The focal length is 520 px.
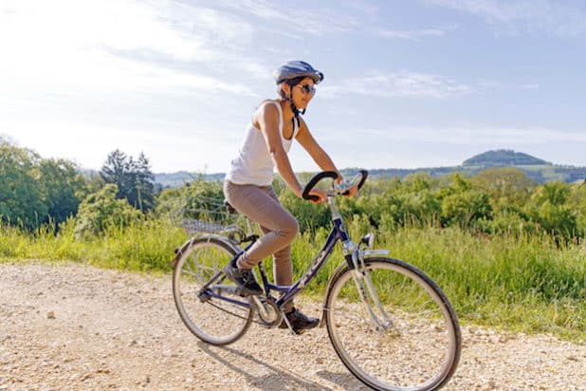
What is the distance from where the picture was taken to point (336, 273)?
3.46 metres

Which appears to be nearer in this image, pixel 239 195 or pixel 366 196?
pixel 239 195

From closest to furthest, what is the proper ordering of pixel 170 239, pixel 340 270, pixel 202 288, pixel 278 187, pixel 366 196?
pixel 340 270 → pixel 202 288 → pixel 170 239 → pixel 278 187 → pixel 366 196

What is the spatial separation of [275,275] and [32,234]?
22.0ft

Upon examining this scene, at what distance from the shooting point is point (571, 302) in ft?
17.1

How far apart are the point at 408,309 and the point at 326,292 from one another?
1.33m

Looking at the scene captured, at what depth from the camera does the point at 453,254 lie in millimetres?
6168

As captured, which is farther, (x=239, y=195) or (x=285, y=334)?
(x=285, y=334)

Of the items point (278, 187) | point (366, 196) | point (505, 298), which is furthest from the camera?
point (366, 196)

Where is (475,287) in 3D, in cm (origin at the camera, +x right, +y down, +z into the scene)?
(193, 97, 551)

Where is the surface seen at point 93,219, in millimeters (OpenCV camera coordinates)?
(-7263, 880, 18938)

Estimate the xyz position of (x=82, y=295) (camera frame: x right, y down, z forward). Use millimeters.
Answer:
(-2285, 1083, 5637)

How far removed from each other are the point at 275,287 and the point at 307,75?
1524 millimetres

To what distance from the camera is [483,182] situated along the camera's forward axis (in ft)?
138

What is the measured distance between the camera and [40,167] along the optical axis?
46906mm

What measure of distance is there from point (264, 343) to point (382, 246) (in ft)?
10.2

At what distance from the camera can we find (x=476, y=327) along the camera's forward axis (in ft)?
15.3

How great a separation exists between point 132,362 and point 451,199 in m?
27.6

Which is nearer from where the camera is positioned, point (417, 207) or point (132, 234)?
point (132, 234)

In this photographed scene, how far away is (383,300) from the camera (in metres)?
4.89

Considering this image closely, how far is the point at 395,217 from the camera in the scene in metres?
24.5

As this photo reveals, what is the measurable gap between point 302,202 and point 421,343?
12528 millimetres

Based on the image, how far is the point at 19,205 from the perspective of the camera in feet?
136
